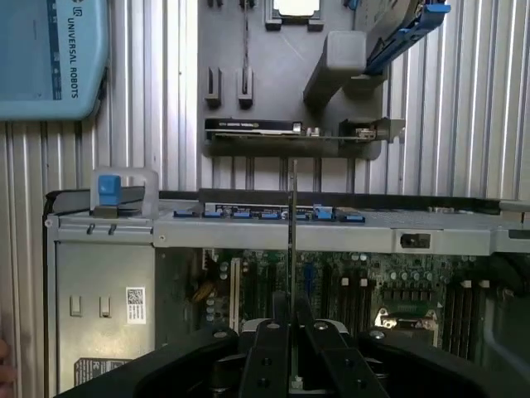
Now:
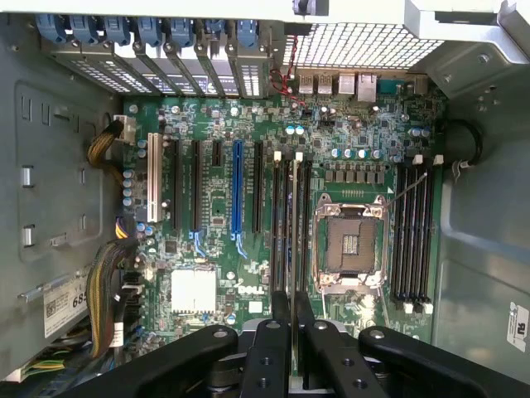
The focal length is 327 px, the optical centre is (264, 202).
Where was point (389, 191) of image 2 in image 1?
[439, 305]
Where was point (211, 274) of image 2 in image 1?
hidden
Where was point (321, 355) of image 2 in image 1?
on the gripper
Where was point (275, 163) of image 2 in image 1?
[342, 286]
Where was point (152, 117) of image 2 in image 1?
hidden
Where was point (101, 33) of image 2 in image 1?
hidden
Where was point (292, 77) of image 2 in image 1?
hidden
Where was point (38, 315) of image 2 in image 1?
out of view
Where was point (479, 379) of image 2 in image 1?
on the gripper
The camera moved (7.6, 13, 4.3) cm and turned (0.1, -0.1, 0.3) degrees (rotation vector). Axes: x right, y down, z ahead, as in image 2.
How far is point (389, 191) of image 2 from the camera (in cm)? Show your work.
In image 1: (439, 305)
Lens distortion: small
With the camera's turn undone = (439, 305) rotated by (-0.1, 0.1, -0.3) degrees = (440, 305)
Disparity in y = 305 - 191 = 114 px
Pixels from centre = 305 - 202 = 103 px
Depth = (focal length · move down - pixels from centre · move ahead) / disparity = (327 · 13 - 103 · 4.3) / 114 = (4251 - 442.9) / 114 = 3808.1 / 114 = 33.4 cm
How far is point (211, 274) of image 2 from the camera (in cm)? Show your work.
In image 1: hidden, so can't triangulate
Depth by eye ≈ 33.0 cm
